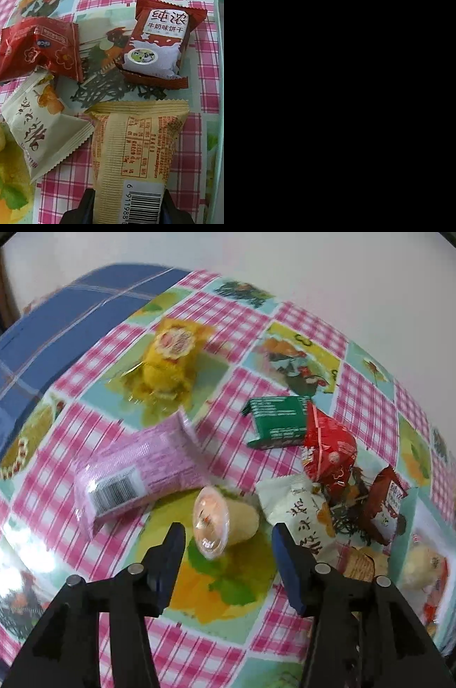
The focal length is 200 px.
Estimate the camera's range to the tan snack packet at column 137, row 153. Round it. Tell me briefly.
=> Maybe 9 centimetres.
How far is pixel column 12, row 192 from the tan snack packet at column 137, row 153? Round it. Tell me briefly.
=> About 13 centimetres apart.
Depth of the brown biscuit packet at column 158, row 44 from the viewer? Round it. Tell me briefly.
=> Its depth is about 13 centimetres.
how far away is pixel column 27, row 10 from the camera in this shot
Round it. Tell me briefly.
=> The camera is 24 centimetres from pixel column 27, row 10.
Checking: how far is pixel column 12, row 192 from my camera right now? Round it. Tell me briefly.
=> Roughly 15 centimetres from the viewpoint.
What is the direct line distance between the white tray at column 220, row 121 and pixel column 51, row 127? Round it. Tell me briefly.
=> 11 centimetres
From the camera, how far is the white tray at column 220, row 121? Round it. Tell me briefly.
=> Estimated at 10 centimetres.
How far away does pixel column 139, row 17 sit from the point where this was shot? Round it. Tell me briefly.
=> About 15 centimetres.
